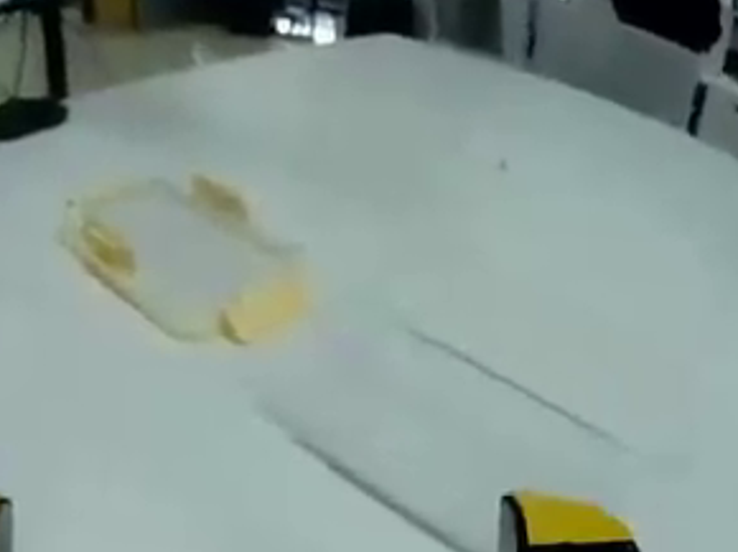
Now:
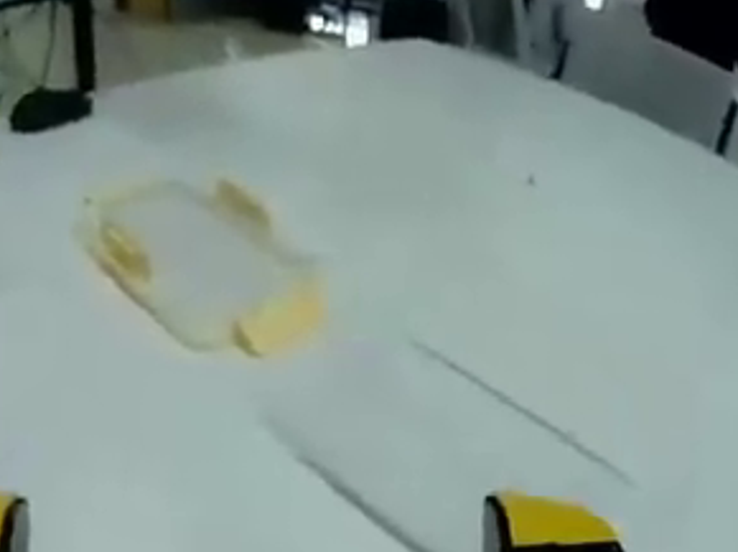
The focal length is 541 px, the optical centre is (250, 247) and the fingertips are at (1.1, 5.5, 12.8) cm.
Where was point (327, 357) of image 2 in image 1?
[313, 342]
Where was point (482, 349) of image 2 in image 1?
[469, 331]
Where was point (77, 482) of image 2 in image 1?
[67, 475]
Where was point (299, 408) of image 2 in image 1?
[288, 392]
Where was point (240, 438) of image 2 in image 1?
[231, 427]
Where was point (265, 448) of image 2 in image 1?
[259, 434]
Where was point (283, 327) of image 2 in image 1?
[266, 314]
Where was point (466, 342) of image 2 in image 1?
[453, 324]
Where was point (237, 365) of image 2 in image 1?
[224, 353]
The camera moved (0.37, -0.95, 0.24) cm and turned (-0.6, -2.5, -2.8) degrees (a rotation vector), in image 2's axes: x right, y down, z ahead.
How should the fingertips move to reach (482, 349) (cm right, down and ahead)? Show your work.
Match in image 1: (469, 331)
Lens distortion: too large to triangulate
Depth ≈ 31.1 cm
Right of the camera ≈ 14.4 cm
Down from the camera ≈ 6.4 cm
From the fingertips = (right, down, depth) − fingertips = (14.4, 6.4, 31.1) − (1.1, 5.5, 12.8) = (13.3, 0.9, 18.3) cm
Between the fingers? no
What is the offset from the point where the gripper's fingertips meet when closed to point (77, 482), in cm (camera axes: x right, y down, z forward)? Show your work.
Match in image 1: (67, 475)
Lens distortion: too large to triangulate
Depth ≈ 22.4 cm
Right of the camera ≈ -8.0 cm
Down from the camera ≈ 10.8 cm
From the fingertips = (right, down, depth) − fingertips = (-8.0, 10.8, 22.4) − (1.1, 5.5, 12.8) = (-9.1, 5.3, 9.6) cm
Between the fingers? no
